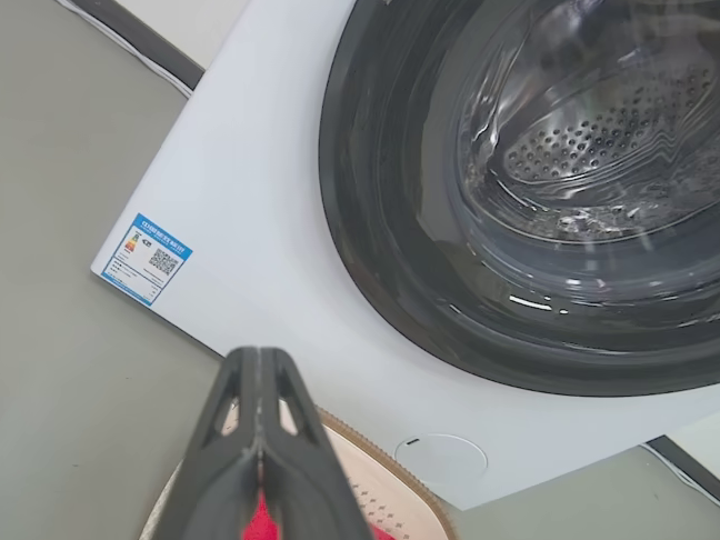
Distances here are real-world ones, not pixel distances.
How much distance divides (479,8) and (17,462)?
548mm

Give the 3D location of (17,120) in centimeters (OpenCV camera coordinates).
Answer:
(-49.6, -22.1, 75.1)

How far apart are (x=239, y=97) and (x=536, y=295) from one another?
34.2cm

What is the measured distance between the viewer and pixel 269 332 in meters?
0.643

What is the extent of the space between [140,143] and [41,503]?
0.631 meters

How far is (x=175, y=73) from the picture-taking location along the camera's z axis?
1.141 meters

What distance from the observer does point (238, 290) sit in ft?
2.025

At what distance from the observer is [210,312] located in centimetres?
64.4

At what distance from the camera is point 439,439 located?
720mm

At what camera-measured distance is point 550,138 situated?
20.80 inches

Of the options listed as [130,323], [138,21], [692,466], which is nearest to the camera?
[130,323]

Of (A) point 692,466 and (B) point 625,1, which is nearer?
(B) point 625,1

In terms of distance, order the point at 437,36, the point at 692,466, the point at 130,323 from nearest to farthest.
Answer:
the point at 437,36, the point at 130,323, the point at 692,466

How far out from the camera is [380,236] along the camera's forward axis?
0.529m

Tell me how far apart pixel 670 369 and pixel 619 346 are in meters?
0.053

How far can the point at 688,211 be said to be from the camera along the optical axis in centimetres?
55.2

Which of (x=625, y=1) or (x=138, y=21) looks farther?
(x=138, y=21)

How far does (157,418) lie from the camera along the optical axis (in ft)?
1.952

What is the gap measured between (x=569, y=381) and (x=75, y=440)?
51.7 cm

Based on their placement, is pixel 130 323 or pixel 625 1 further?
pixel 130 323

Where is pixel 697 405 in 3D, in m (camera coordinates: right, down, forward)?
(0.350, 0.143, 0.626)

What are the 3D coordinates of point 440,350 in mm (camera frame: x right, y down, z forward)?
(81, 85, 592)

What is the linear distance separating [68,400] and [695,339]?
625 mm
